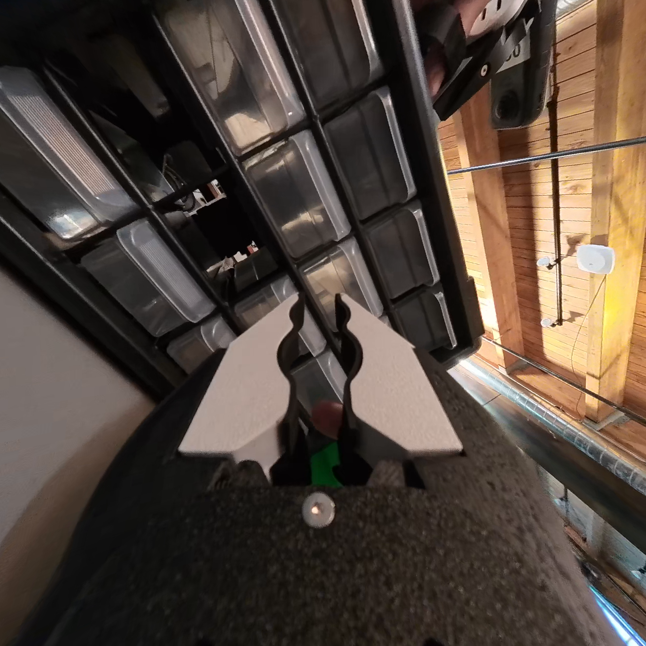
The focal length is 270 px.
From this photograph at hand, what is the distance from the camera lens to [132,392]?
0.149m

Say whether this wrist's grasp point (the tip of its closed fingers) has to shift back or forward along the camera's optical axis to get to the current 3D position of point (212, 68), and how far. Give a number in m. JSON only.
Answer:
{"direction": "back", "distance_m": 0.034}

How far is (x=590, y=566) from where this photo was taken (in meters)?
4.646

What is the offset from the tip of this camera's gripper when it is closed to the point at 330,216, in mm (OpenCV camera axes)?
(5, -43, -4)

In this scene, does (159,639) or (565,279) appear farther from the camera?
(565,279)

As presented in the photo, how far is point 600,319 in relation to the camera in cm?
250.9

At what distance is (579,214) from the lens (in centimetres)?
254.6

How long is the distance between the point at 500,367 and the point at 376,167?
536.2cm

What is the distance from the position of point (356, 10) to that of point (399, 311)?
0.508 feet

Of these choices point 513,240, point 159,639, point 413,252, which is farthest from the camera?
point 513,240

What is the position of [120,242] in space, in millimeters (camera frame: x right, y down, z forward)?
(-91, -36, 122)

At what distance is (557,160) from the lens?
2.458 m

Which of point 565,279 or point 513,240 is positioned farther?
point 513,240

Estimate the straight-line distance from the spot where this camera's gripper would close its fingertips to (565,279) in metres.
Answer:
4.002

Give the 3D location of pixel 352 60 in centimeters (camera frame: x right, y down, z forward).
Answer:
(1.4, -12.3, 12.8)

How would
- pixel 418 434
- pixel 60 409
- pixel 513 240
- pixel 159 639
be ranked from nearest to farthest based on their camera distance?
pixel 159 639 → pixel 418 434 → pixel 60 409 → pixel 513 240

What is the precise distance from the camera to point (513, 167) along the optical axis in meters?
2.877

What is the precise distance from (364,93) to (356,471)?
233mm

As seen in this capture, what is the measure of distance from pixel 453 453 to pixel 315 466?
0.743ft

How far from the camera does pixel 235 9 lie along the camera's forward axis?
109mm

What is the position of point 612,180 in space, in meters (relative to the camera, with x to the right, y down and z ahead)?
(2.036, -1.003, 1.903)

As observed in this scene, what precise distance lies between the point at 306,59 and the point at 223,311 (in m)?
0.130

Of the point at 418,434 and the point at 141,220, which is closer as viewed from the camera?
the point at 418,434

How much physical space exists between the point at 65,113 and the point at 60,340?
0.314 feet

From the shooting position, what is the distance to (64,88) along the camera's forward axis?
108mm

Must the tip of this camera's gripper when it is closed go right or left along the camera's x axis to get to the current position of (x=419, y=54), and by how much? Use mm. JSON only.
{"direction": "right", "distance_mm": 46}

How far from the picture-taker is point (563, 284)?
121.76 inches
